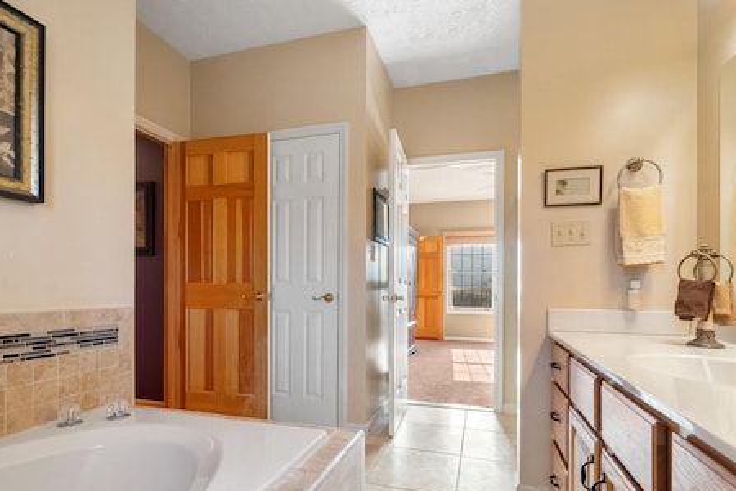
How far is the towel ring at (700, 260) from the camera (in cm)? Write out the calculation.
Edges: (676, 265), (733, 266)
True size ~ 22.1 cm
Size in pixels = sqrt((733 - 676)**2 + (266 - 265)**2) = 57 px
Focal length ~ 370 px
Depth = focal length * true size / size in pixels = 370 * 22.1 / 57 = 143.5 cm
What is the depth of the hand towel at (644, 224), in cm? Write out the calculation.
Edges: (639, 186), (644, 264)
True size ~ 32.5 cm
Size in pixels = sqrt((644 - 639)**2 + (264 - 186)**2) = 78 px
Depth = focal length * true size / size in pixels = 370 * 32.5 / 78 = 154.2 cm
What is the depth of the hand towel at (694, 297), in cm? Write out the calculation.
Edges: (690, 279), (690, 320)
True size ~ 15.0 cm
Size in pixels = 320 - 279 = 41 px
Depth = focal length * true size / size in pixels = 370 * 15.0 / 41 = 135.4 cm
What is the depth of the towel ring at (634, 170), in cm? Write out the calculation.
Edges: (616, 177), (663, 173)
True size ~ 20.6 cm
Size in pixels = sqrt((663 - 616)**2 + (177 - 173)**2) = 47 px
Depth = focal length * true size / size in pixels = 370 * 20.6 / 47 = 162.2 cm
